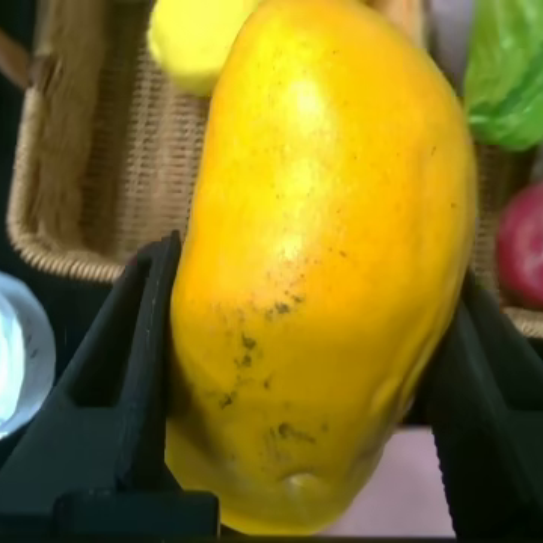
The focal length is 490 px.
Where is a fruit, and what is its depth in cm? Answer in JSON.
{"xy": [320, 258], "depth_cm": 8.4}
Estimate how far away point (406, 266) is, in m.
0.085
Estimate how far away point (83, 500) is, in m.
0.069
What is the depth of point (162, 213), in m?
0.291
